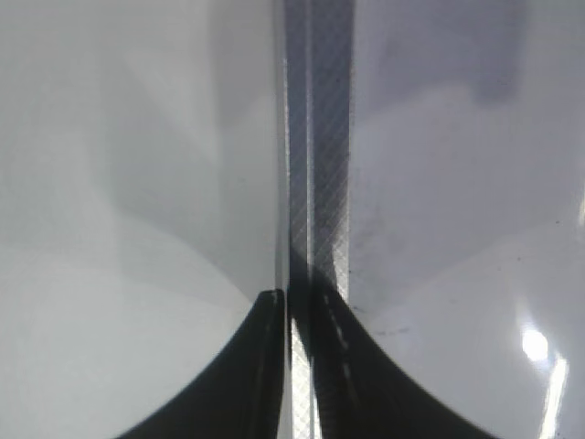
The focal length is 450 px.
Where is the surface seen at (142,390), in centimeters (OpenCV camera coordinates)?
(-4.6, 5.6, 13.7)

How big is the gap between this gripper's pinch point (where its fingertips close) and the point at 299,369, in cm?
1.0

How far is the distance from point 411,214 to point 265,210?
3.8 cm

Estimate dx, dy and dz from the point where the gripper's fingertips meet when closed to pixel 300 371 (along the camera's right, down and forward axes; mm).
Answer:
(-1, 10, 3)

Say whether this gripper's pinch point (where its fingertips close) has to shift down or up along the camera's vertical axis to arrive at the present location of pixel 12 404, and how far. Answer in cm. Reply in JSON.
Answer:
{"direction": "down", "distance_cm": 2.3}

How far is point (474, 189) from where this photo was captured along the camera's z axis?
0.12 metres

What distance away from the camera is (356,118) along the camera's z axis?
0.354ft

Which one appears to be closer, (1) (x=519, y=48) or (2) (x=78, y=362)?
(1) (x=519, y=48)

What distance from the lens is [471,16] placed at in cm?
10.5

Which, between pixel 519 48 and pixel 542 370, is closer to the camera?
pixel 519 48

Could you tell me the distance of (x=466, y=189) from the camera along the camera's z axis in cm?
11.7

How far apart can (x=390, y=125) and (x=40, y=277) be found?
100 millimetres

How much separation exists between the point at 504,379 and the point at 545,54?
0.09 meters

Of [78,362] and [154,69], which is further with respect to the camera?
[78,362]

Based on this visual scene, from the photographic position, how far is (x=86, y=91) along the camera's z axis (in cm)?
11.0

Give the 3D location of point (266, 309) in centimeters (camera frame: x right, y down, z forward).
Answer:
(-0.6, 2.4, 10.3)

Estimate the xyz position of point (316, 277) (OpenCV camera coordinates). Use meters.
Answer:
(0.006, 0.019, 0.118)

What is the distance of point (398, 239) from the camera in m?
0.12

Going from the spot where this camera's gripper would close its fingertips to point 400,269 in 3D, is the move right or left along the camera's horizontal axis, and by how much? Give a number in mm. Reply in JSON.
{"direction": "right", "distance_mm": 26}

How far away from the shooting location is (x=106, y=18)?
0.11 m

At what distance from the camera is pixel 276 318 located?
99 mm

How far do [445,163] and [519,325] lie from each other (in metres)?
0.06

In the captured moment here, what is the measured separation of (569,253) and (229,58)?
0.11 metres

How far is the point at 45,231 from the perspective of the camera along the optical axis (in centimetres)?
11.9

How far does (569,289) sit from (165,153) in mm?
121
